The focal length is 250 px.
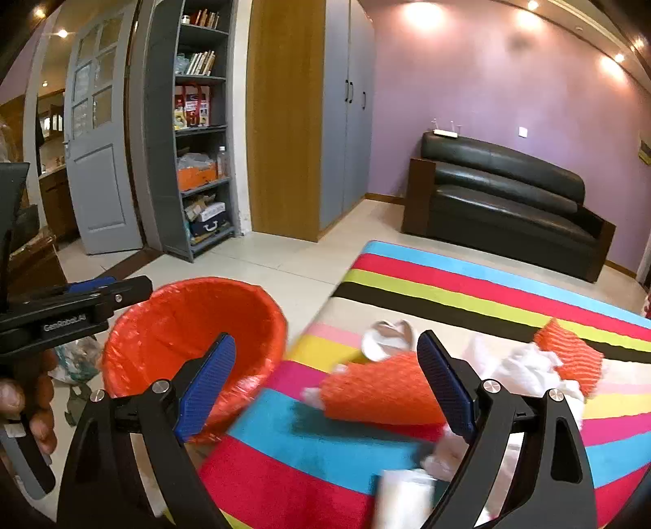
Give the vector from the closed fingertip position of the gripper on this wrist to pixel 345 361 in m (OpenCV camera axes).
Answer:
(0.018, 0.065, 0.134)

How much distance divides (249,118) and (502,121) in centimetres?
214.6

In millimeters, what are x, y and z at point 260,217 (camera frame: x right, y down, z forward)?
(-452, -349, 1618)

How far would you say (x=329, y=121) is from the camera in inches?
49.26

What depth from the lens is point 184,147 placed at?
1.183 meters

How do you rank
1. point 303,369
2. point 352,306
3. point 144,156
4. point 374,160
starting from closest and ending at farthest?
point 303,369, point 352,306, point 144,156, point 374,160

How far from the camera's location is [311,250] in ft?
4.784

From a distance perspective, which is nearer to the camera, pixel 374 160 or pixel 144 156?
pixel 144 156

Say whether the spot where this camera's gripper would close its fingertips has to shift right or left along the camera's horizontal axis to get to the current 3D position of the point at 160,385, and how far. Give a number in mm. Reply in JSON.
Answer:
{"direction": "left", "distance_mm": 57}

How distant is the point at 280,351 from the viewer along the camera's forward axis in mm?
274

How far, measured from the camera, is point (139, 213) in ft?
4.435

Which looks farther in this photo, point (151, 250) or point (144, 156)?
point (151, 250)

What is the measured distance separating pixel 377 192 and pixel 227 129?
5.339 feet

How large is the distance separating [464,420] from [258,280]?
116.9 centimetres

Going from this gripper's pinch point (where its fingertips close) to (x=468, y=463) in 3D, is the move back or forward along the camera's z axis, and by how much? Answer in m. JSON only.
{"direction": "back", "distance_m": 0.089}

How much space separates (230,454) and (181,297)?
294 mm

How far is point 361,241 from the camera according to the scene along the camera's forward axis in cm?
160.1

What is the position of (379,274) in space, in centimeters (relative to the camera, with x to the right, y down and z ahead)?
(8.8, 0.9, 42.0)

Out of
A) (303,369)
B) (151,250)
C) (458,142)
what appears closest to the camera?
(303,369)

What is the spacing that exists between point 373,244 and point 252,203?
128.9 cm

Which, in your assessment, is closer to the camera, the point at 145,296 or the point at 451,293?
the point at 145,296

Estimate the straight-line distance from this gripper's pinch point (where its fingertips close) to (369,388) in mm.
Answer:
61

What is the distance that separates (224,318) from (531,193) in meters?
2.281

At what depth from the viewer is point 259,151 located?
4.570ft

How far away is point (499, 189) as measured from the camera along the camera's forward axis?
159.5 centimetres

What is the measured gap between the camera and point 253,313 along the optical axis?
0.362m

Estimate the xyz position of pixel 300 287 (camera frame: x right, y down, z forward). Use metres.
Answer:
(-0.122, 0.084, 1.137)
